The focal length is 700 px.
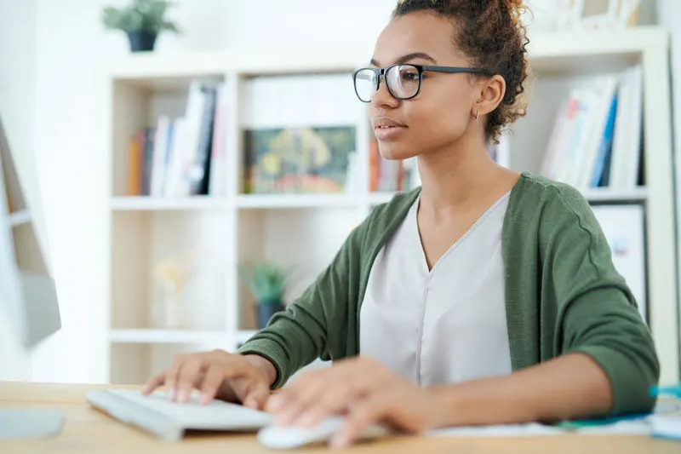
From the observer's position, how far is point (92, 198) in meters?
2.76

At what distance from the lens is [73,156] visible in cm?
279

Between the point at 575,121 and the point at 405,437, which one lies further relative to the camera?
the point at 575,121

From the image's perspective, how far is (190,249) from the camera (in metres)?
2.71

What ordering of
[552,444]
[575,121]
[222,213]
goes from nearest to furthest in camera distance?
1. [552,444]
2. [575,121]
3. [222,213]

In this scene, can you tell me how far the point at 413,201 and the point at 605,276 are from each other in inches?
20.6

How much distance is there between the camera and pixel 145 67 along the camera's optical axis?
95.9 inches

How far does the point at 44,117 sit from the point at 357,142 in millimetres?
1338

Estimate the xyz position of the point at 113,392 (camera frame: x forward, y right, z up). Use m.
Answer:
(0.88, -0.29, -0.21)

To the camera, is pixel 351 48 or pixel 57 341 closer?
pixel 351 48

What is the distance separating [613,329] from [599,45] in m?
1.62

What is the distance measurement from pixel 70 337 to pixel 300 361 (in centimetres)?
185

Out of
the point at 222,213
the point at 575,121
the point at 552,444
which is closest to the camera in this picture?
the point at 552,444

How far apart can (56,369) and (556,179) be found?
6.62 feet

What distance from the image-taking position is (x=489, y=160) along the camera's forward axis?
4.14ft

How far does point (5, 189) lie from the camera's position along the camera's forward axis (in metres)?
0.69

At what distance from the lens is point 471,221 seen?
1.20 metres

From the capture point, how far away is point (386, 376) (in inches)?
25.9

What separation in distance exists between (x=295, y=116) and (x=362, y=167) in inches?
12.3

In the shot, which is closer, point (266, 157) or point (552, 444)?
point (552, 444)

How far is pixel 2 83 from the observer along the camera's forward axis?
0.71 metres

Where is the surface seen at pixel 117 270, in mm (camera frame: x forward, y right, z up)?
(2494, -794, -155)

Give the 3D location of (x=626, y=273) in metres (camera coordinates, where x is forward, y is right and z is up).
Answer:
(2.17, 0.89, -0.15)
